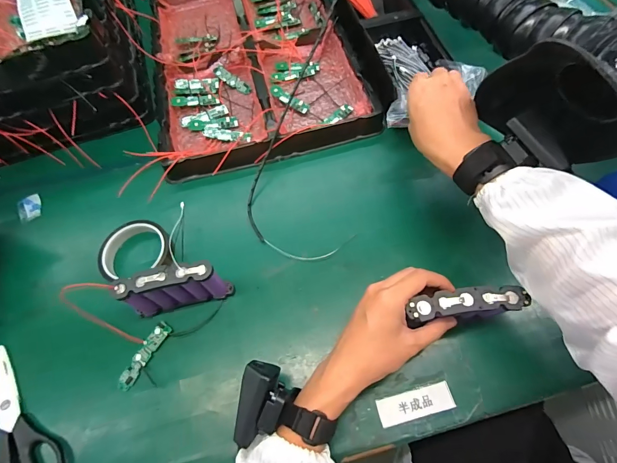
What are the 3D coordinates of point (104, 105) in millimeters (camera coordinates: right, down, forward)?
(-351, -218, 576)

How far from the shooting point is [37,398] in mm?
391

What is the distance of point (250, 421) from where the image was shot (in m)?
0.311

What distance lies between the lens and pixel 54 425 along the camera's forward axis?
0.375 meters

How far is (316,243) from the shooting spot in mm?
454

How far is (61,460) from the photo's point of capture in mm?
361

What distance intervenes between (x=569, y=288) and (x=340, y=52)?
54.2cm

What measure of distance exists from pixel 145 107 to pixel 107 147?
106 millimetres

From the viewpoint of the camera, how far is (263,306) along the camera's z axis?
420mm

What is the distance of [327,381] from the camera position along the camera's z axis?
1.061ft

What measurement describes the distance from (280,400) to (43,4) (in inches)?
25.56

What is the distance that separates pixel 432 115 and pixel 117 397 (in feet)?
1.570

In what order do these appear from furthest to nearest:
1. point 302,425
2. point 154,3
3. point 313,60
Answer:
point 154,3 → point 313,60 → point 302,425

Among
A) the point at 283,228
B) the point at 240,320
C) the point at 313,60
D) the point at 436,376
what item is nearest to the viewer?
the point at 436,376

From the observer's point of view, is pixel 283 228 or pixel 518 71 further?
pixel 283 228

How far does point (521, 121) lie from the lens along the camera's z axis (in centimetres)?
32.1

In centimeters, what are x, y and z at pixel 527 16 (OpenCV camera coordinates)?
(29.1, -28.6, 44.1)

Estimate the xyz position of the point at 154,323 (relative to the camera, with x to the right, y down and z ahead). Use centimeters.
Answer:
(-19.1, 11.5, 41.7)

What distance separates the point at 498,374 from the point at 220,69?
64.2cm

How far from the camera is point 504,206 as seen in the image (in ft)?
0.977

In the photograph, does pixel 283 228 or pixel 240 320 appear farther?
pixel 283 228

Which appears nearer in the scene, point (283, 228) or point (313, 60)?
point (283, 228)

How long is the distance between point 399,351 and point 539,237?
16.0 cm
